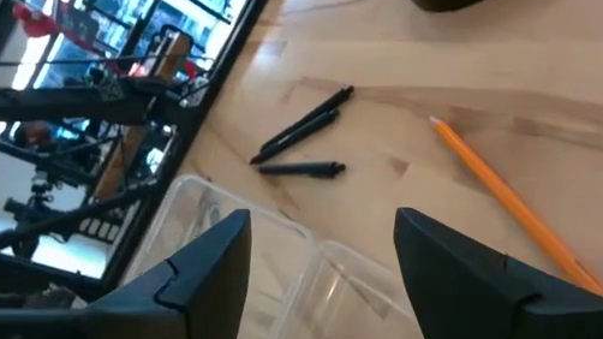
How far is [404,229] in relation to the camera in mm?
100

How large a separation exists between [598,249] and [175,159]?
0.665 m

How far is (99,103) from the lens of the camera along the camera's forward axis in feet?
1.975

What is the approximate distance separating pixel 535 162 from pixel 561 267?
0.169 feet

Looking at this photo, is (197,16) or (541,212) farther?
(197,16)

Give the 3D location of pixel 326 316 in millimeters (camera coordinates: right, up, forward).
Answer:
(16, -97, 259)

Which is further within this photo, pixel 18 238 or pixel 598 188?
pixel 18 238

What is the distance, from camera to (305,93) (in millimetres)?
418

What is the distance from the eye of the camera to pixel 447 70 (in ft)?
0.858

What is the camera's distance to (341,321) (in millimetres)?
246

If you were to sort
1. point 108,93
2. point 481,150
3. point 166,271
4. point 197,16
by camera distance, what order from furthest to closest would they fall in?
point 197,16, point 108,93, point 481,150, point 166,271

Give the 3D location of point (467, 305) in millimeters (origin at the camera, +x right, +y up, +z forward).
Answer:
(31, -25, 72)

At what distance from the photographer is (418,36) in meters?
0.302

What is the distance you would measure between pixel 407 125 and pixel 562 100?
0.097 metres

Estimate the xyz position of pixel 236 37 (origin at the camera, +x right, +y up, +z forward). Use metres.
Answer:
(-0.120, 0.240, 0.707)

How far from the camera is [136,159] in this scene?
1707mm

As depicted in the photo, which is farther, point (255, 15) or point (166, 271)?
point (255, 15)

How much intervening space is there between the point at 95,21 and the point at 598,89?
3784mm

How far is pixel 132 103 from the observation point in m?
0.640

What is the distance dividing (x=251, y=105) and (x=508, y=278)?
49.7cm

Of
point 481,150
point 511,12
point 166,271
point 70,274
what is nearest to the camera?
point 166,271

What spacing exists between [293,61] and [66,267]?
0.565 m

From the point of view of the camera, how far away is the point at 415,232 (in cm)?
9.2
